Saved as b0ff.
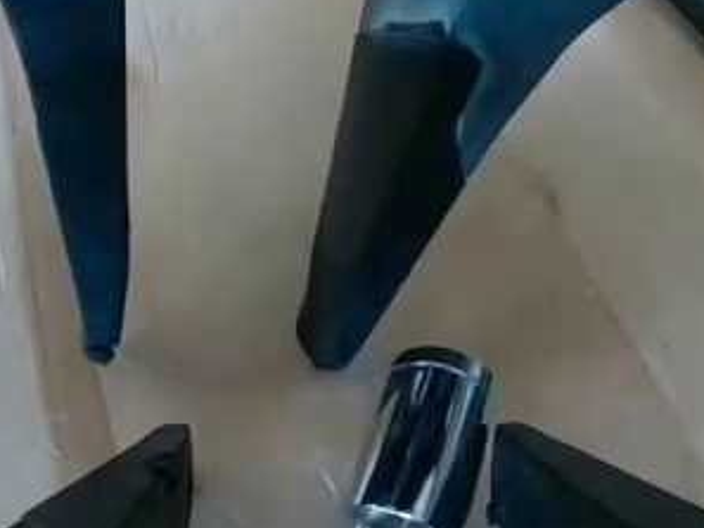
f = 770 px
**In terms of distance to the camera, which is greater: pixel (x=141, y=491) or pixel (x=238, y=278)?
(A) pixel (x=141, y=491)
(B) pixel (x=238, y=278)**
B

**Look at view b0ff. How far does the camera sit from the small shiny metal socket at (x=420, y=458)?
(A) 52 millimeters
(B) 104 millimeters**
B

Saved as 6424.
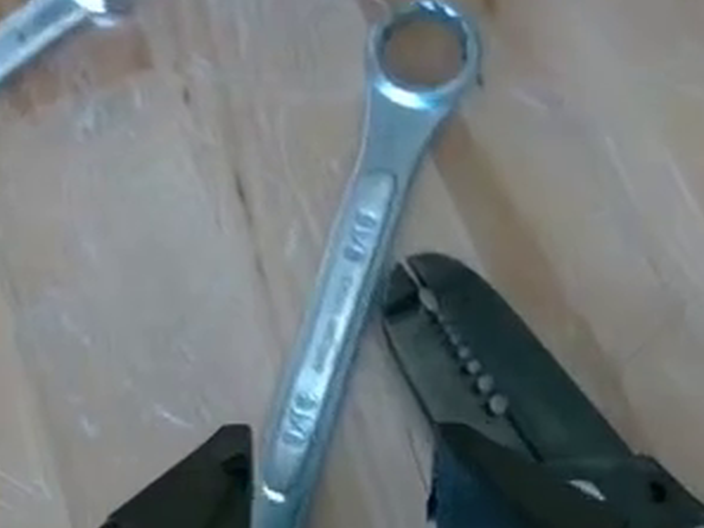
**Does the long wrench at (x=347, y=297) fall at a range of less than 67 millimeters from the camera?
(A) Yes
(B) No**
B

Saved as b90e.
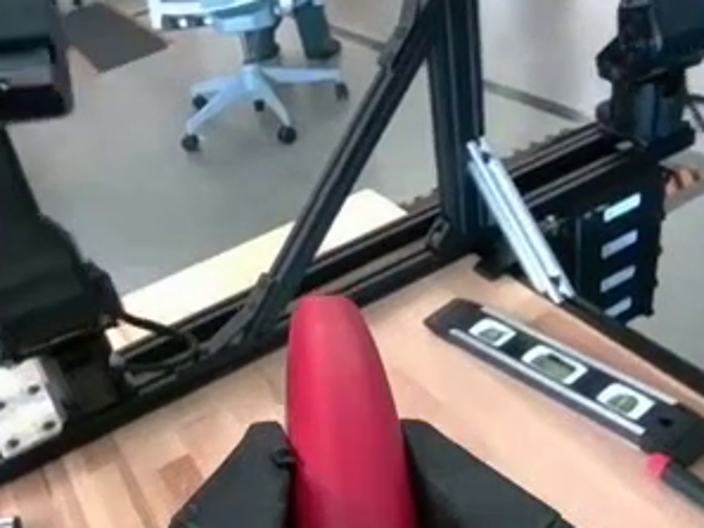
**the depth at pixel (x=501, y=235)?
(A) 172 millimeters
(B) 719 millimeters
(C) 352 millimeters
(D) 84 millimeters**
B

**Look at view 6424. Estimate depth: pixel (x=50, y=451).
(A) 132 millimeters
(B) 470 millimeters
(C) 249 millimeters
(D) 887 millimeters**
A

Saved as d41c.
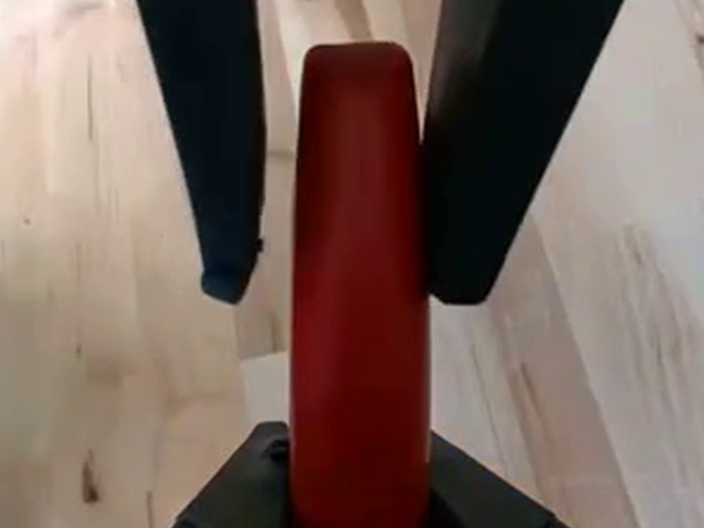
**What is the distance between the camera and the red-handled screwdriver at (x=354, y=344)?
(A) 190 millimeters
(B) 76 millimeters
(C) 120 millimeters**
B

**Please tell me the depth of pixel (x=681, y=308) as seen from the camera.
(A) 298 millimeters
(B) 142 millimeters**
A

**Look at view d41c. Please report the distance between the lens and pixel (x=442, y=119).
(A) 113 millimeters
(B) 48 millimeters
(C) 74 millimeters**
C

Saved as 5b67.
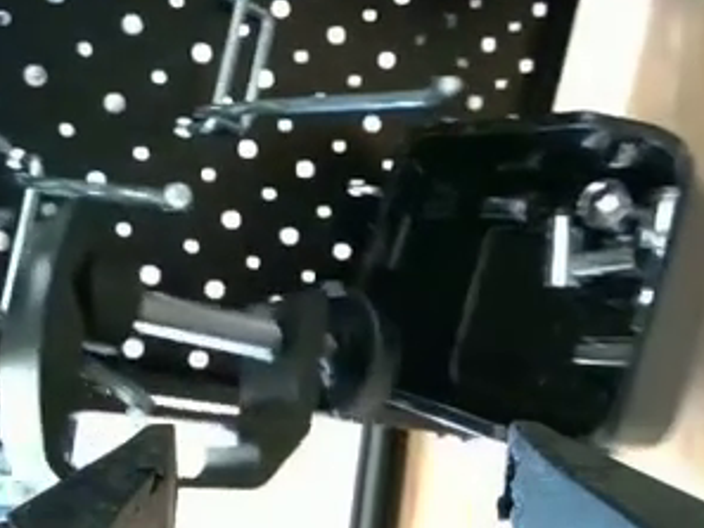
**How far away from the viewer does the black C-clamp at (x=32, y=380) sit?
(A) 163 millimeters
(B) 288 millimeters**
A

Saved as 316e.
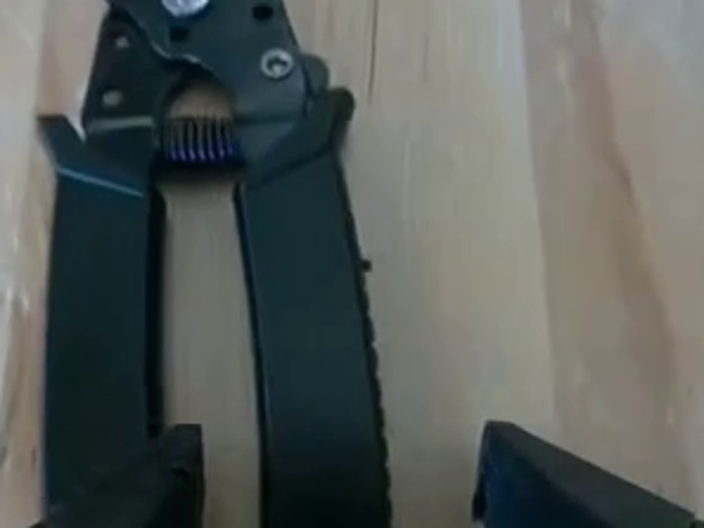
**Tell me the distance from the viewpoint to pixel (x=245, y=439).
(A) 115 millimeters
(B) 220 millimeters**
A

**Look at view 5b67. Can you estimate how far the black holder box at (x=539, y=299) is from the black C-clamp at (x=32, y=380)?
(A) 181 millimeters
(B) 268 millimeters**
A

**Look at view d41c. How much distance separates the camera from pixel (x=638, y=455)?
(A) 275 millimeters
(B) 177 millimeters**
A

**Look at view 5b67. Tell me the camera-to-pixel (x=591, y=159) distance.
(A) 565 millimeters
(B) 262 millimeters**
B

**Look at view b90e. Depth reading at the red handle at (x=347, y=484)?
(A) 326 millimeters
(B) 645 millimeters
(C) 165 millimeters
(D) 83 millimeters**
D

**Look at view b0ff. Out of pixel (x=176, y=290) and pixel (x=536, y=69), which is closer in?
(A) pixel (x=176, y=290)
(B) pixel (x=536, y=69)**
B

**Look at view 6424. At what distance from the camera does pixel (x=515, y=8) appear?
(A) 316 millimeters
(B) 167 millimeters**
B

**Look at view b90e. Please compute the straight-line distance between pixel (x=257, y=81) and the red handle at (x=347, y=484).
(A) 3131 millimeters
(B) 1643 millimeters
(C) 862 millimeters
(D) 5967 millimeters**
A

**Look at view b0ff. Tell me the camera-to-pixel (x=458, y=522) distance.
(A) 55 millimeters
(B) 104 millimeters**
B

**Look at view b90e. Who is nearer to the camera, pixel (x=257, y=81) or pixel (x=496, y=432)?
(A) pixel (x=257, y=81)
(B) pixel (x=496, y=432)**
B

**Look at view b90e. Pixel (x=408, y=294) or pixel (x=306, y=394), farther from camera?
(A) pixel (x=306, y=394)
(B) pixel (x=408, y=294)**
B

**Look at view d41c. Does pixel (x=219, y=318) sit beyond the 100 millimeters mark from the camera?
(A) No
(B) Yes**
B

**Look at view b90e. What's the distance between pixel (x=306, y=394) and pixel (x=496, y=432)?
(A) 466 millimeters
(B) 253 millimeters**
A

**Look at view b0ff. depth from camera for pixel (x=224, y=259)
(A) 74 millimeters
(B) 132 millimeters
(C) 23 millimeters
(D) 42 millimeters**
B

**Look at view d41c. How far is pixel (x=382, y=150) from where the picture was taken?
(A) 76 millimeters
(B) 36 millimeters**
A

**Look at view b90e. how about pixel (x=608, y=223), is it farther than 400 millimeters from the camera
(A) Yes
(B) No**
A

